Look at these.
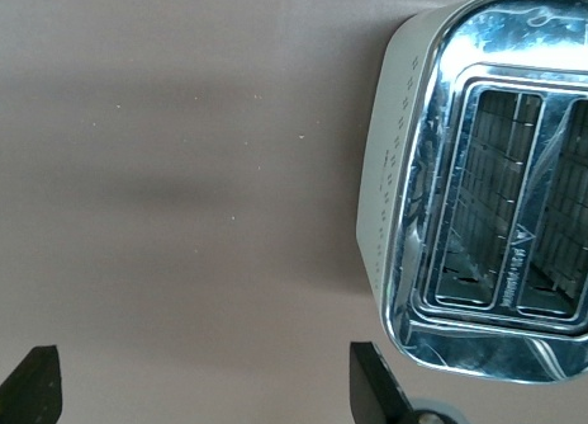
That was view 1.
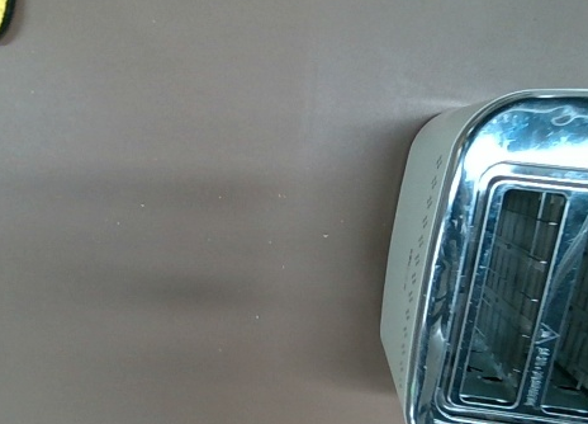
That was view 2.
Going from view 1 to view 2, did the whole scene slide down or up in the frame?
down

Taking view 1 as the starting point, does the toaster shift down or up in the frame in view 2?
down

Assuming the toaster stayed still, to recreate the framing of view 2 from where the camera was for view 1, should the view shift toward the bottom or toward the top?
toward the top

